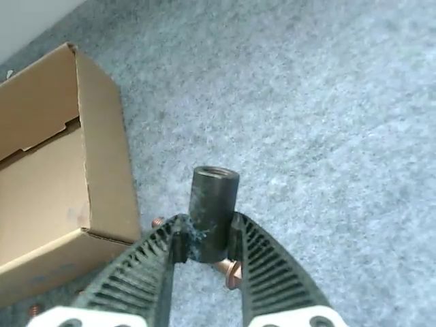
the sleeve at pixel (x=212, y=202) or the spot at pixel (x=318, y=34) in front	The sleeve at pixel (x=212, y=202).
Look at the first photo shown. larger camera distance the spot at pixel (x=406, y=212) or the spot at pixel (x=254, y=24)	The spot at pixel (x=254, y=24).
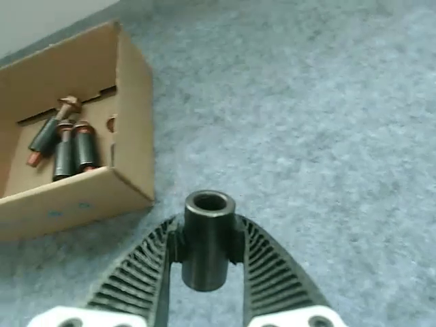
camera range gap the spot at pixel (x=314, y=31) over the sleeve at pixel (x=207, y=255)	14.0cm.
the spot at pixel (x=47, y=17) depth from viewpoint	38.7cm.
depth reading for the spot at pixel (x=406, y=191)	16.8cm.
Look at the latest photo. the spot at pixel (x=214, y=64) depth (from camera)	27.0cm.
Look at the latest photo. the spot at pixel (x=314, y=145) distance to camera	20.0cm.
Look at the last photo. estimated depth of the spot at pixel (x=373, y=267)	15.5cm.
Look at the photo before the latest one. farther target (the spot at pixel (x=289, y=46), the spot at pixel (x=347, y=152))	The spot at pixel (x=289, y=46).
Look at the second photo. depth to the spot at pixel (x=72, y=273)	21.0cm.
